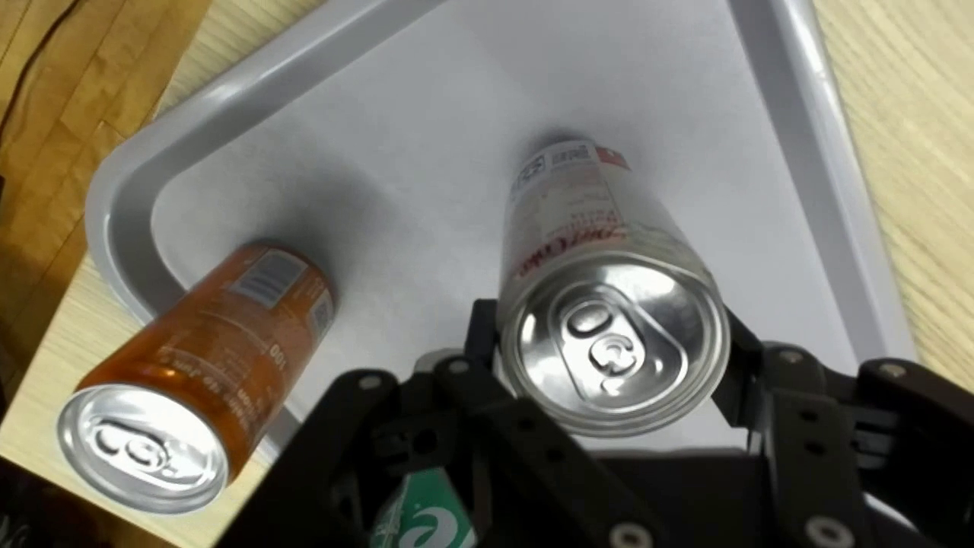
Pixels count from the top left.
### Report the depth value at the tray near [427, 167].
The depth is 0.235 m.

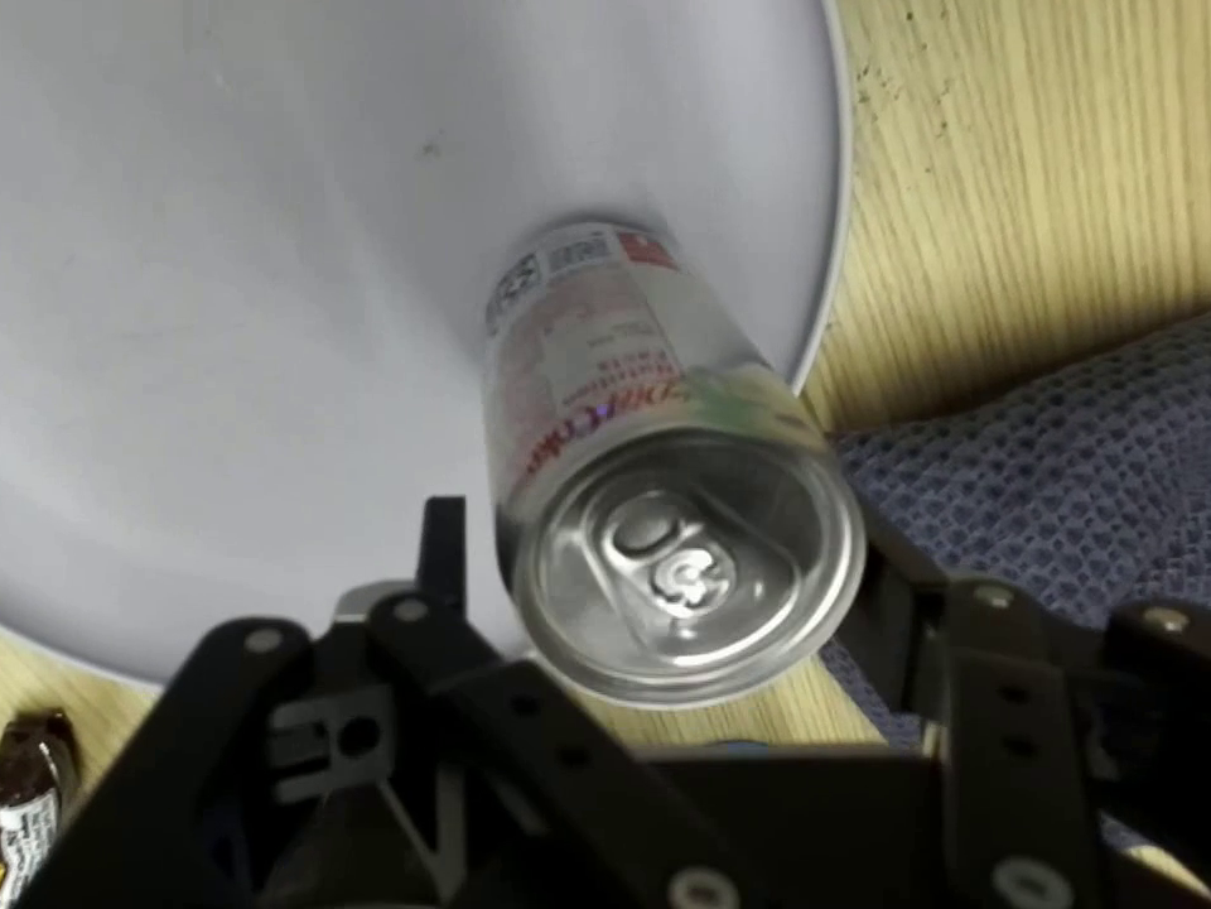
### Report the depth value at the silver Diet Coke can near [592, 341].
The depth is 0.159 m.

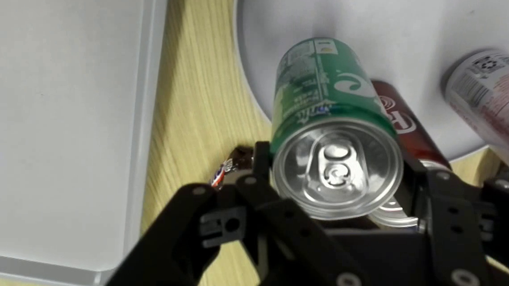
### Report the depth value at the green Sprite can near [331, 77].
The depth is 0.158 m.

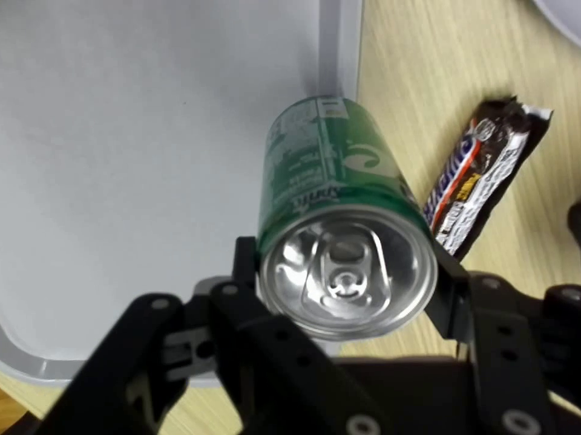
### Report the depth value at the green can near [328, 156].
The depth is 0.155 m.

